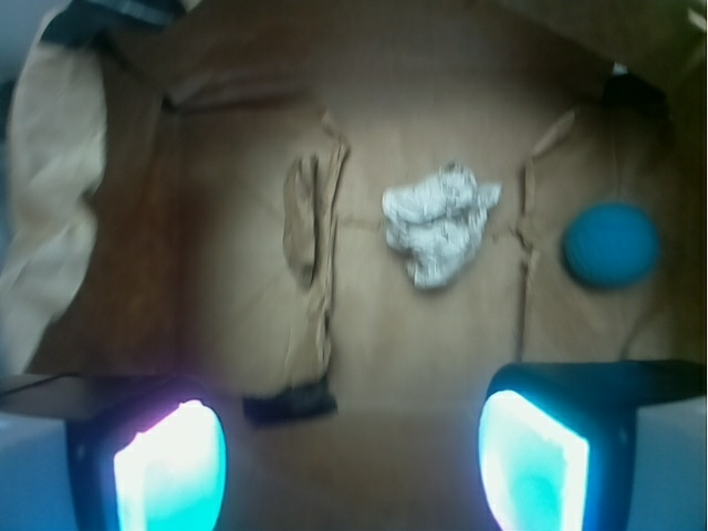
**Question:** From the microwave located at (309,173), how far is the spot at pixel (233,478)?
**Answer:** There isn't a microwave in this view.

**Question:** Give the pixel coordinates of a paper wad.
**Answer:** (440,220)

**Question:** Find the teal ball and give the pixel.
**Answer:** (611,243)

